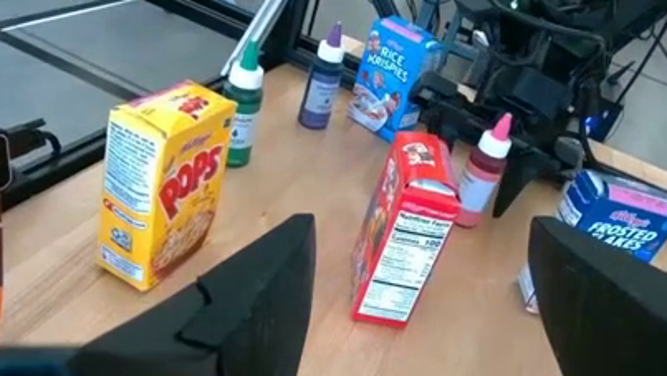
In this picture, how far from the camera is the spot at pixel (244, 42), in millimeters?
Estimated at 663 millimeters.

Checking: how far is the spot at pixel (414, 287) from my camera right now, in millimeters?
Estimated at 373 millimeters.

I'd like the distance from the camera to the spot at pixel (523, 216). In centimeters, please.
Its depth is about 56.6 centimeters.

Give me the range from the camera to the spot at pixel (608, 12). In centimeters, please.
52.4 centimeters from the camera.

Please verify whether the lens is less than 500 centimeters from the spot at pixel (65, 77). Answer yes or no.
yes

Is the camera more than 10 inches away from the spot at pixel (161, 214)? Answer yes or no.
yes

